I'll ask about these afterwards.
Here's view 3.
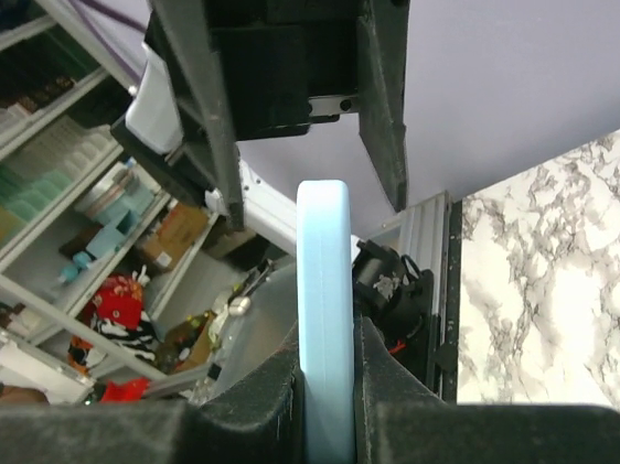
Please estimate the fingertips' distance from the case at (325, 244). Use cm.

5.9cm.

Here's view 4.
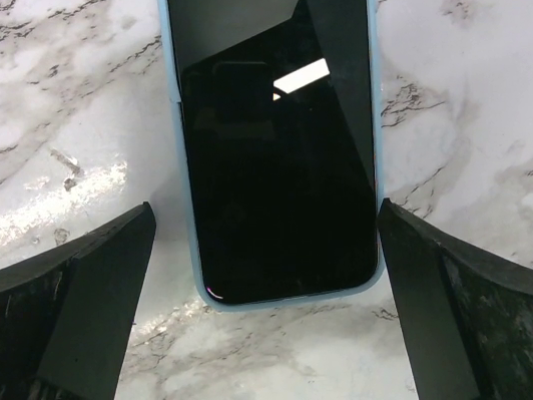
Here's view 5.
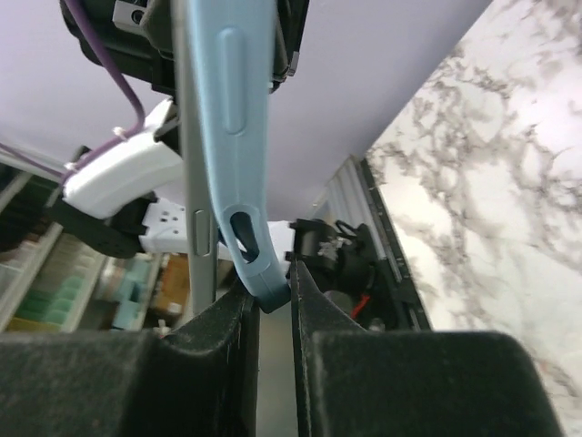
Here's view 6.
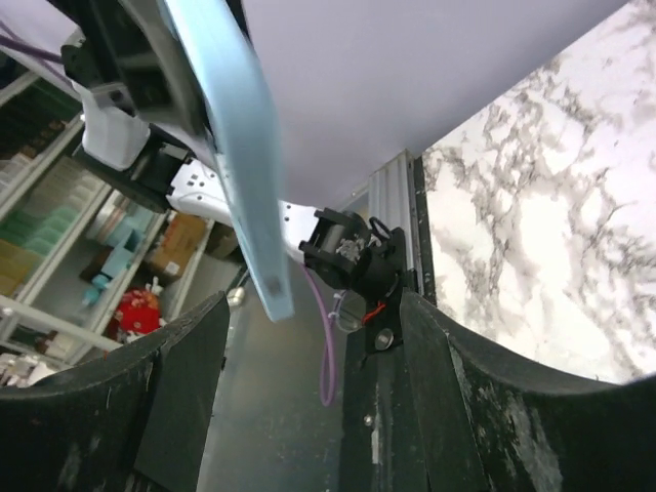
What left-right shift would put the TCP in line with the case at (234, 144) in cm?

Left 1.5cm.

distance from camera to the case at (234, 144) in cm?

8.8cm.

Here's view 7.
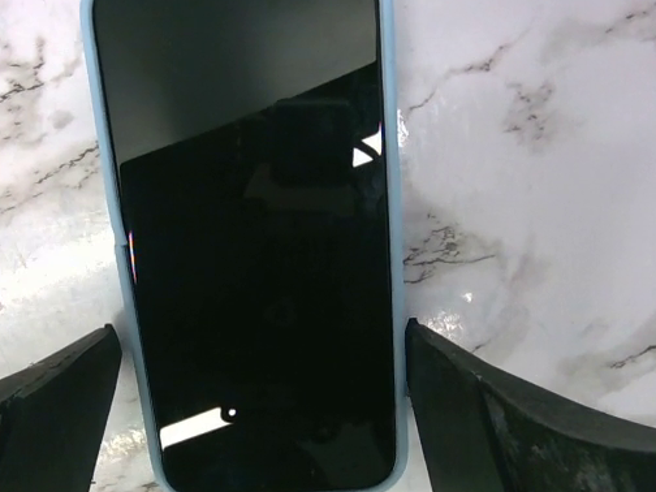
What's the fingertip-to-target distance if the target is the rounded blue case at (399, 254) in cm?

4.6cm.

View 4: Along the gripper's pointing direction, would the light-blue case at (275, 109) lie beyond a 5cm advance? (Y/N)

N.

